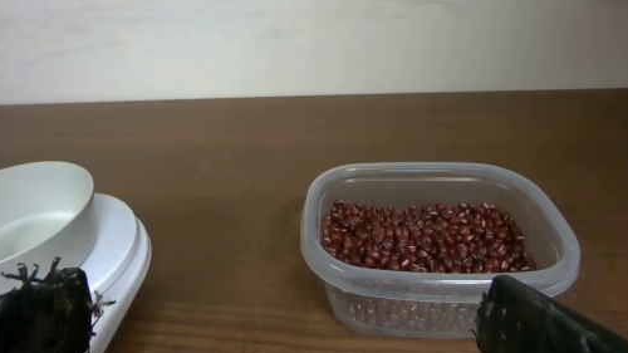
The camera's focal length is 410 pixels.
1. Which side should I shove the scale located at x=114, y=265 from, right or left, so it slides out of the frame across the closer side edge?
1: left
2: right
2
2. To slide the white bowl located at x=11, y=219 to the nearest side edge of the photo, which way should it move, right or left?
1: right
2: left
2
